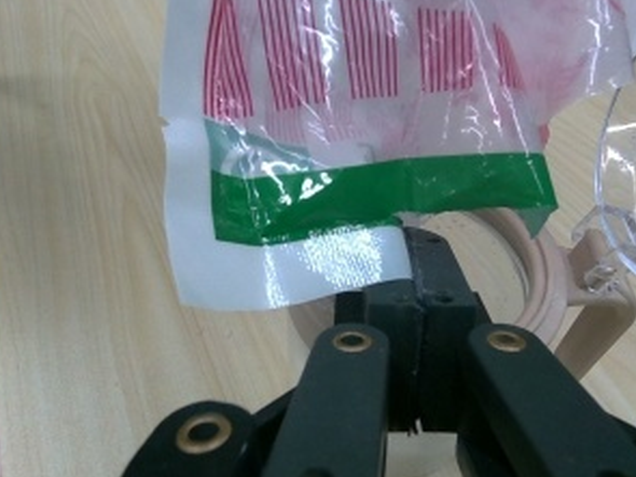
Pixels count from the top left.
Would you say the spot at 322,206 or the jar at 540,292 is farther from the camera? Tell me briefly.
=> The jar at 540,292 lies farther out.
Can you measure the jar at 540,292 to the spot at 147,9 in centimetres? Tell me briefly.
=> That's roughly 41.4 cm.
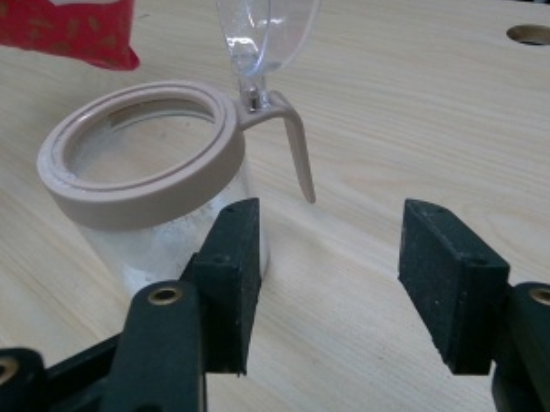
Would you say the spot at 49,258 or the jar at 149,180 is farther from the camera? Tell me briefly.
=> The spot at 49,258 lies farther out.
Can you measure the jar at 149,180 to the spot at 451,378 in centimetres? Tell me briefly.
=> That's roughly 14.8 cm.
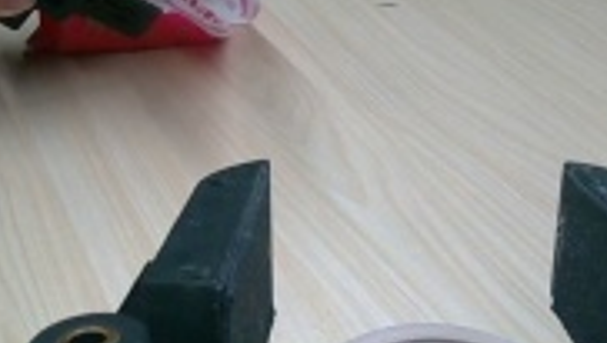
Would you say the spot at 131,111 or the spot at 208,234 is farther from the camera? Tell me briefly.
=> The spot at 131,111 lies farther out.
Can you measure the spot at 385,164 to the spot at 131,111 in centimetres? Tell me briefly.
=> That's roughly 14.3 cm.
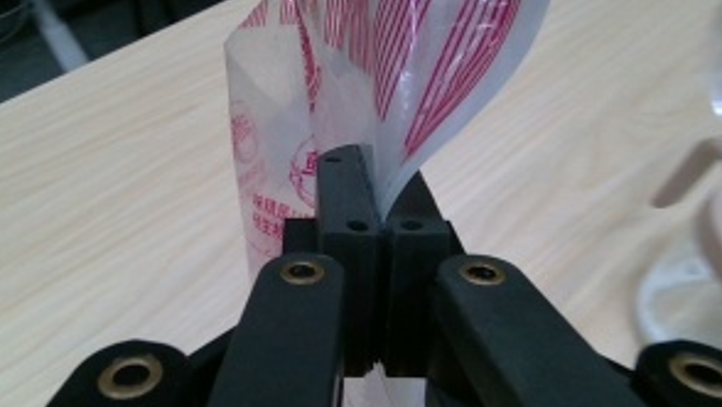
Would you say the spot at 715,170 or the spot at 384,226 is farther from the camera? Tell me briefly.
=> The spot at 715,170 lies farther out.
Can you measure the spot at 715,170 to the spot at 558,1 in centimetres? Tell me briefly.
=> That's roughly 21.2 cm.
